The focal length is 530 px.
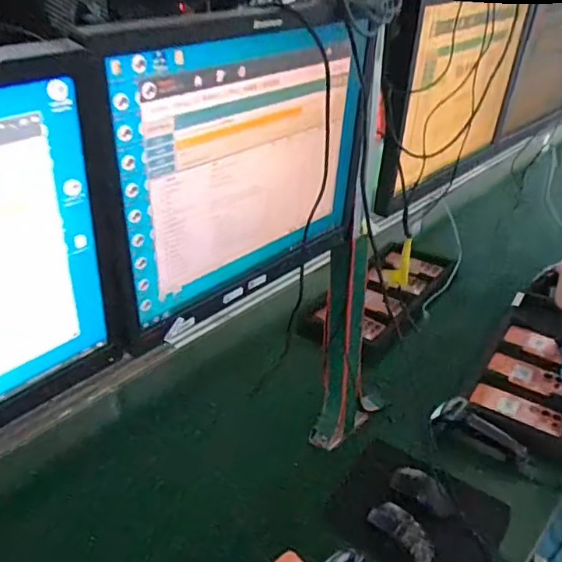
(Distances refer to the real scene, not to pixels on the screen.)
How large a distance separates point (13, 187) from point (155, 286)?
0.515 feet

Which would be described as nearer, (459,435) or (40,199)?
(40,199)

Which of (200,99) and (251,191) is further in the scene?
(251,191)

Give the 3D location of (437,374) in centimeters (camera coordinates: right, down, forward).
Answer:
(34.2, 20.5, 116.1)

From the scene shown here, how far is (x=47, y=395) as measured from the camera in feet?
1.743

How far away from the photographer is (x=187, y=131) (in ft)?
1.594

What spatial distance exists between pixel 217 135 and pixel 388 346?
2.706ft

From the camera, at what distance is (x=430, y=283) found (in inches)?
57.47

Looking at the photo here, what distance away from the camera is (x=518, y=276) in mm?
1415

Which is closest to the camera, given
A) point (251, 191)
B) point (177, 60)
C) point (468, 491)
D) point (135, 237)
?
point (177, 60)

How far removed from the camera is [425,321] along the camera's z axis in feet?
4.203

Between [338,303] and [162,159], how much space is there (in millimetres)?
446

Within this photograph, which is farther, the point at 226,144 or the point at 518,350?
the point at 518,350

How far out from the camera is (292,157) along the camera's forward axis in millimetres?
609

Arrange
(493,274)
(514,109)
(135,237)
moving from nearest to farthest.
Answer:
(135,237) → (514,109) → (493,274)

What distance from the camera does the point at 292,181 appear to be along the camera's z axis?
2.057 feet

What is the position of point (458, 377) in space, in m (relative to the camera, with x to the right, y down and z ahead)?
(0.385, 0.208, 1.151)

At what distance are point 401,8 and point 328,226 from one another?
0.284 meters

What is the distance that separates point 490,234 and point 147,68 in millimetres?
1216

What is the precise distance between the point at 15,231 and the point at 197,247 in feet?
0.579

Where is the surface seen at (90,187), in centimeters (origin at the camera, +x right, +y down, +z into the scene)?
(-15.6, -7.7, 43.8)

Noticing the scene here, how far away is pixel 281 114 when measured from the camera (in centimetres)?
56.6

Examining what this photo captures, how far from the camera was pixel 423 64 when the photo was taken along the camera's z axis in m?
0.723
